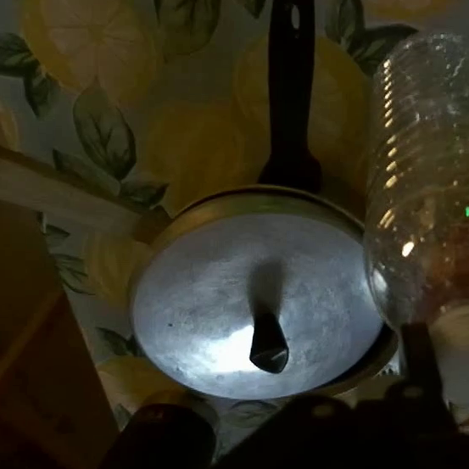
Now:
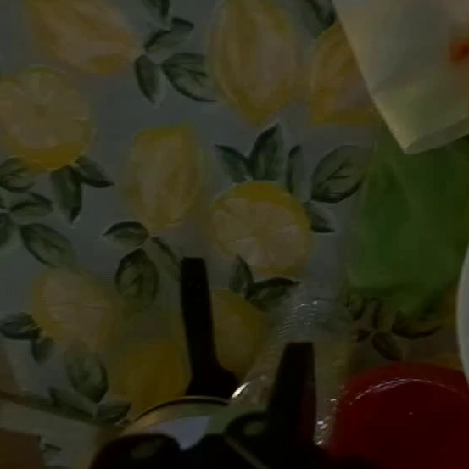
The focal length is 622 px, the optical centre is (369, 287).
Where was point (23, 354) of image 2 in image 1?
[13, 98]
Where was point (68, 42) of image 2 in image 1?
out of view
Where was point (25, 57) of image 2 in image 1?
out of view
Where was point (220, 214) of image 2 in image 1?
out of view
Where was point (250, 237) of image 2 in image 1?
out of view
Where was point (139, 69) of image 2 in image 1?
out of view
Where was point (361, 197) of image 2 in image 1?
out of view
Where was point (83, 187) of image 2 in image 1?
out of view
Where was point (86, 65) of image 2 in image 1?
out of view
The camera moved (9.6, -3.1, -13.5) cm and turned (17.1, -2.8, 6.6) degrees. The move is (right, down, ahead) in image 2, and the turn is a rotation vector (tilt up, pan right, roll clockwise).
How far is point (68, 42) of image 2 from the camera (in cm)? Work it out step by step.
Match in image 1: out of view, so can't triangulate
Estimated depth ≈ 44.1 cm
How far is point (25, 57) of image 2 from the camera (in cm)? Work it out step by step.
Match in image 1: out of view, so can't triangulate
Estimated depth ≈ 44.8 cm
